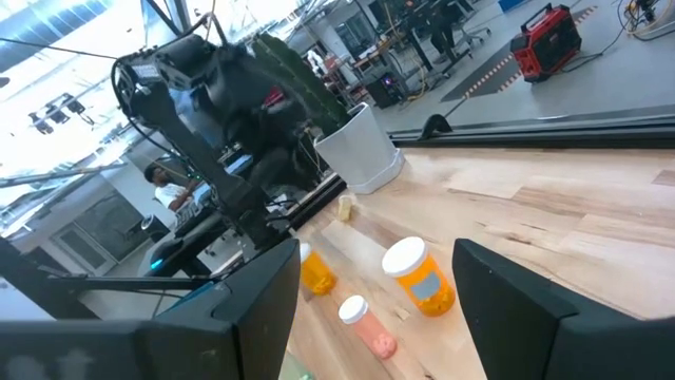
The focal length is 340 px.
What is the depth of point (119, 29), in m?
3.76
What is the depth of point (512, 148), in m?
0.48
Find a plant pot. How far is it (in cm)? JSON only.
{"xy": [360, 152], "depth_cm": 65.1}
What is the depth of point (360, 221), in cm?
60.3
